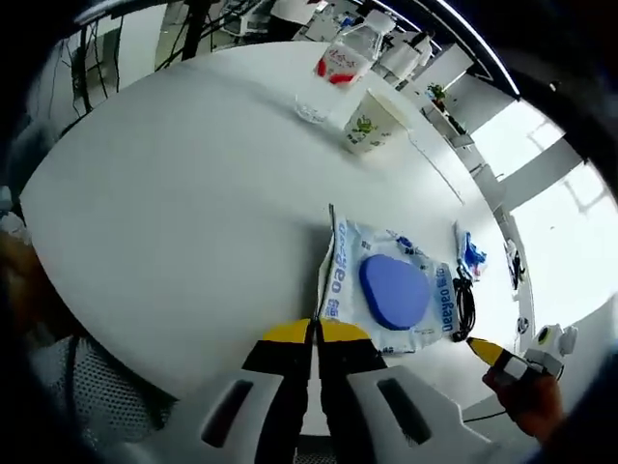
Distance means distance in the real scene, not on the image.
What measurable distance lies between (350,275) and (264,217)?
0.086 meters

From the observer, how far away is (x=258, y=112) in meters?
0.205

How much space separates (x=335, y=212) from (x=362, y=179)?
0.080 meters

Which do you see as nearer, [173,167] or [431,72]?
[173,167]

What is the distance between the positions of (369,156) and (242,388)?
0.303 metres

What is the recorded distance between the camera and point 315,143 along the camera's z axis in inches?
9.01

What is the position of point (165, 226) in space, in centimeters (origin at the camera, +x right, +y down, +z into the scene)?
(-10.4, -0.2, 11.4)

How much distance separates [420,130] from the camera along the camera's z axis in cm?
58.7

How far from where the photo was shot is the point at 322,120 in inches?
9.75

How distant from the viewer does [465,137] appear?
2.286m

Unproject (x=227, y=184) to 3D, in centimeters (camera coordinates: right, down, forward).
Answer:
(-7.1, -3.7, 15.2)

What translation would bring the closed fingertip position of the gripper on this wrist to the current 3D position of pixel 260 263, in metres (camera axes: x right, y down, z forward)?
(-0.037, -0.027, 0.017)

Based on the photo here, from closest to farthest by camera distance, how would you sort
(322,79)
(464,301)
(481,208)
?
(322,79) → (464,301) → (481,208)

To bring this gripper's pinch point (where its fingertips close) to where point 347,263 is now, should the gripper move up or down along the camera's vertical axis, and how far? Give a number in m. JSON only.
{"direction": "up", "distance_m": 0.022}

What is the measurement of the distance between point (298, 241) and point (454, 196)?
51.5 cm

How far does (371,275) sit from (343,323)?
0.087 metres

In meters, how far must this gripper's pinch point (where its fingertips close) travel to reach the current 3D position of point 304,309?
0.022

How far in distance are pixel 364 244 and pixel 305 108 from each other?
180 mm

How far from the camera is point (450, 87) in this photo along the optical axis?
391.5 centimetres

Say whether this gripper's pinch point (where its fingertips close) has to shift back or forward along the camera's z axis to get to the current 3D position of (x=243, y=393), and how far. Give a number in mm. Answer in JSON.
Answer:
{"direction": "back", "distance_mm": 76}

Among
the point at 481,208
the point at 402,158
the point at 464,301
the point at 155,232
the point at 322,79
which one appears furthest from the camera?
the point at 481,208

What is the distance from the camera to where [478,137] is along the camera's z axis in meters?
2.824

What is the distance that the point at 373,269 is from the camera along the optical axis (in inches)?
7.11

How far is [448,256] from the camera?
0.302 metres

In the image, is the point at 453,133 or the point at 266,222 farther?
the point at 453,133

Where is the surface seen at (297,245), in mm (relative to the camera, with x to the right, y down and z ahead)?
(-14, 12, 163)

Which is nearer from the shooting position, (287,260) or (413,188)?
(287,260)
